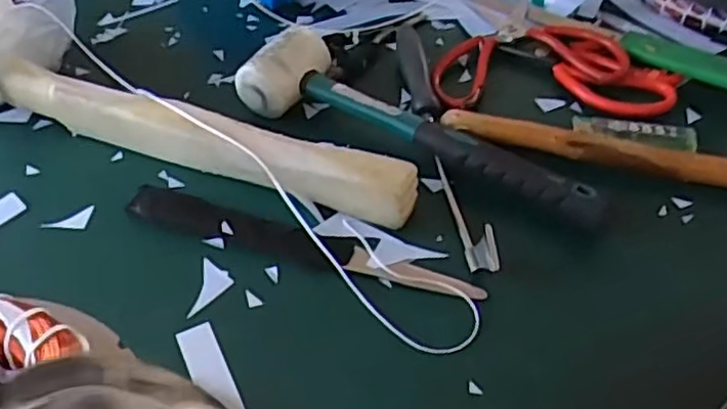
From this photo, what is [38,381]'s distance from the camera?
167 millimetres

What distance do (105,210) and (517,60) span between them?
1.130 feet

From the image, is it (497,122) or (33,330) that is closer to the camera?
(33,330)

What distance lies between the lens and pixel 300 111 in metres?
0.55

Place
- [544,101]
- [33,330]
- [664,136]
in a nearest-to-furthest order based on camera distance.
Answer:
[33,330]
[664,136]
[544,101]

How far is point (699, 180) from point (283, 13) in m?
0.38

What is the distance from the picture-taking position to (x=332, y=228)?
0.45 m

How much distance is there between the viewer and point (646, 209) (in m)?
0.46

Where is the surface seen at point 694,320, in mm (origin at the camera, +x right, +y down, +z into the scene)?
(208, 73, 432)

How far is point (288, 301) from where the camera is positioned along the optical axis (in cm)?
41.7

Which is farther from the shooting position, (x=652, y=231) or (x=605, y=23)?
(x=605, y=23)

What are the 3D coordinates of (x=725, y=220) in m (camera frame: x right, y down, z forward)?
(0.232, 0.010, 0.439)

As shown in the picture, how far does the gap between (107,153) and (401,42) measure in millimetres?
247

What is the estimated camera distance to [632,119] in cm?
49.0

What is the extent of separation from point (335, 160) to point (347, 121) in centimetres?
12.7

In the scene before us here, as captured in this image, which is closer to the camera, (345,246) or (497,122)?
(345,246)

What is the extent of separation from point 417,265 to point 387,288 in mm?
26

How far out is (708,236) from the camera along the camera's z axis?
17.35 inches

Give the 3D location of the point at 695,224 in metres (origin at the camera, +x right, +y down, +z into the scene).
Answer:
(0.215, 0.013, 0.445)

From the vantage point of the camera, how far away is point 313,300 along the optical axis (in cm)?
41.5

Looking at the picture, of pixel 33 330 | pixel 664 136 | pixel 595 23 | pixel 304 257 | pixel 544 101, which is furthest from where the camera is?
pixel 595 23

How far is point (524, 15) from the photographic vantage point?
0.59 m

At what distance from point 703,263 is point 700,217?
0.03 meters
